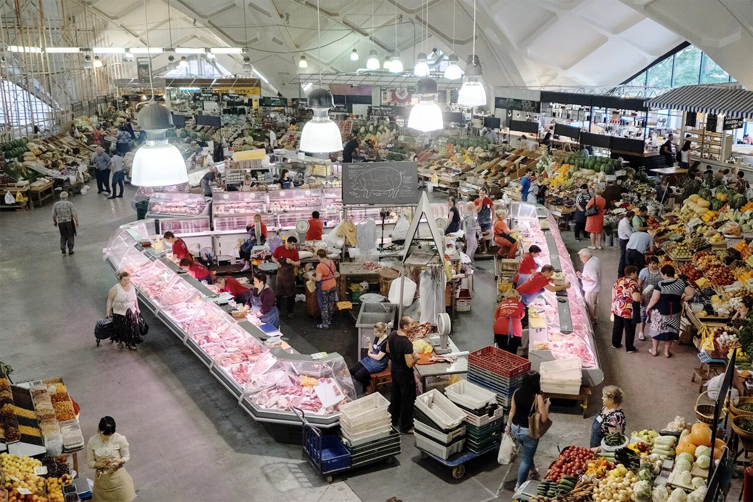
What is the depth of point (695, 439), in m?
5.219
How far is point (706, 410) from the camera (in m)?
6.520
